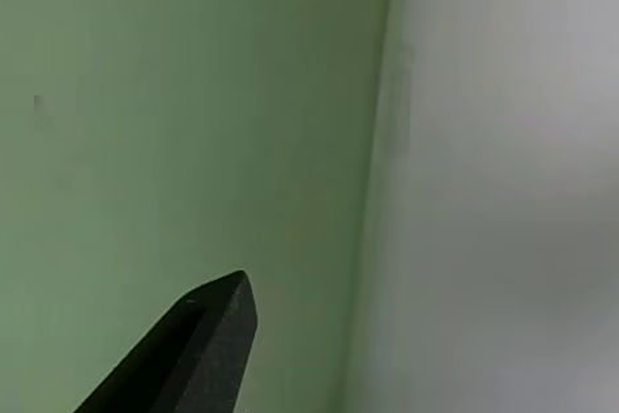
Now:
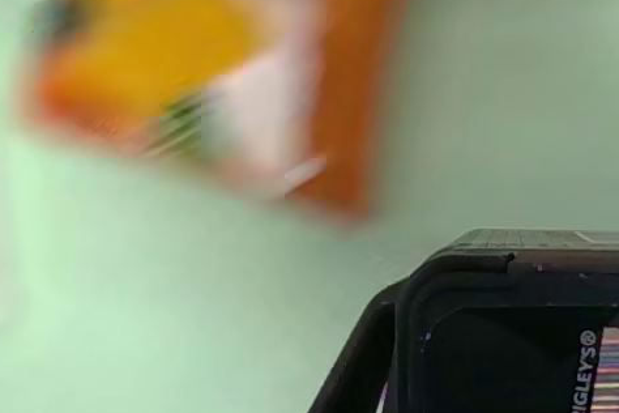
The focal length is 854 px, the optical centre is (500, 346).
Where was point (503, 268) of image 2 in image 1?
moved
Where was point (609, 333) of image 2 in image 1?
out of view
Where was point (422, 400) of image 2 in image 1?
moved
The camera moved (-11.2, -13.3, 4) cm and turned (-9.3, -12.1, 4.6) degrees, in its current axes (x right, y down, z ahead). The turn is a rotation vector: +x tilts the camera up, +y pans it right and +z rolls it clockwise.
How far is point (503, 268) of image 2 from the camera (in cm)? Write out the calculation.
Same point in image 1: it moved, so can't triangulate
Depth ≈ 9.8 cm
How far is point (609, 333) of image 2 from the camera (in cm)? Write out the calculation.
Same point in image 1: out of view, so can't triangulate
Depth ≈ 9.7 cm
